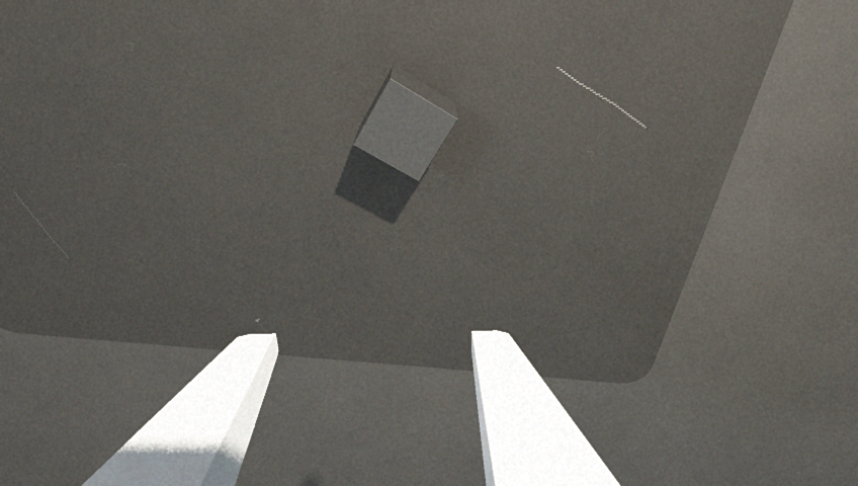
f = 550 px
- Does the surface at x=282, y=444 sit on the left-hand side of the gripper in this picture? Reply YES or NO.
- YES.
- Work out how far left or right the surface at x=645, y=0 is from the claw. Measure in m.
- 0.093 metres to the right.
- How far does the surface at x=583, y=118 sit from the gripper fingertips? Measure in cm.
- 16.6 centimetres.
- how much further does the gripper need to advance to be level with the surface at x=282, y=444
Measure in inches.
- 5.9 inches.
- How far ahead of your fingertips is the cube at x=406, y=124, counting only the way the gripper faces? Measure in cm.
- 11.8 centimetres.
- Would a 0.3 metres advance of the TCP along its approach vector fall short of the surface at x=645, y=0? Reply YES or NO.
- NO.
